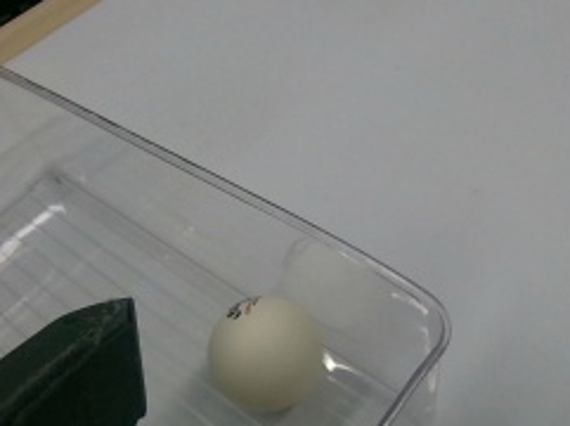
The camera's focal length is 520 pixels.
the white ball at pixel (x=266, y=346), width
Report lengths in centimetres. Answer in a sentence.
To fit around the white ball at pixel (x=266, y=346), the fingers should spread 3.9 centimetres.
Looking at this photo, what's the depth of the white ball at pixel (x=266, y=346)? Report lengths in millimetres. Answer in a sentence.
The white ball at pixel (x=266, y=346) has a depth from the camera of 170 millimetres.
